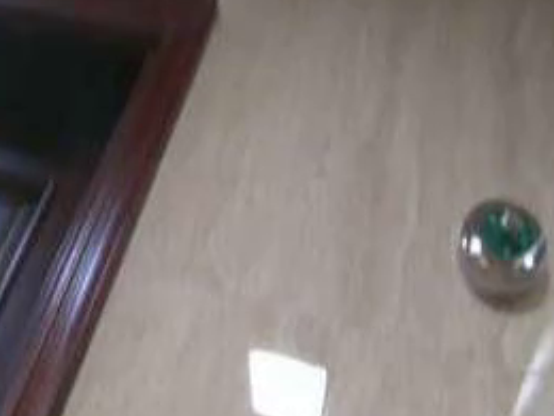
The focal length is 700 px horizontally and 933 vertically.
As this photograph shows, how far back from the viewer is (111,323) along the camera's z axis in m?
0.706

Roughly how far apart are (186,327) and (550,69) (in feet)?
1.783

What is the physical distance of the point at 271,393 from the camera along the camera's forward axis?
659mm

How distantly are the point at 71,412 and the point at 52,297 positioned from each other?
106 mm

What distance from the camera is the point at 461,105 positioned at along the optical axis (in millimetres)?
888

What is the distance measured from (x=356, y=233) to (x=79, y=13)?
0.471 meters

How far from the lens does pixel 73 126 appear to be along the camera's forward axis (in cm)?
102.5

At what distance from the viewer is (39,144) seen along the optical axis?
1.017m

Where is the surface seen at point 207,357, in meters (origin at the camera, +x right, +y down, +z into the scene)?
(-0.068, 0.112, 0.684)

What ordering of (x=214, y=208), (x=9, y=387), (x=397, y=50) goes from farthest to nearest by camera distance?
(x=397, y=50) > (x=214, y=208) > (x=9, y=387)

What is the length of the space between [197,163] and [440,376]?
345 millimetres

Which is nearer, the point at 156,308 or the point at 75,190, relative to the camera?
the point at 156,308

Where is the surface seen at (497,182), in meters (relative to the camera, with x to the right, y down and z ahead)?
(0.254, -0.019, 0.816)

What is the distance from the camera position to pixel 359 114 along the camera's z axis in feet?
2.897

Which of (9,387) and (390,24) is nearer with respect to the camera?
(9,387)

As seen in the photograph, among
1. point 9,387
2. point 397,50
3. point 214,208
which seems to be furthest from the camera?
point 397,50

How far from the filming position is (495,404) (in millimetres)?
651

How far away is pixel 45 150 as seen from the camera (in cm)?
101.0

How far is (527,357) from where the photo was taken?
68.1 cm

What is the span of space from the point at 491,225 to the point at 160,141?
389 millimetres

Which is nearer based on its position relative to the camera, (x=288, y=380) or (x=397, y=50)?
(x=288, y=380)

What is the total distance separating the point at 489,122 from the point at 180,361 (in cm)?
44.4

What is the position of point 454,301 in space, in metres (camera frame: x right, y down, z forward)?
(0.185, 0.074, 0.720)
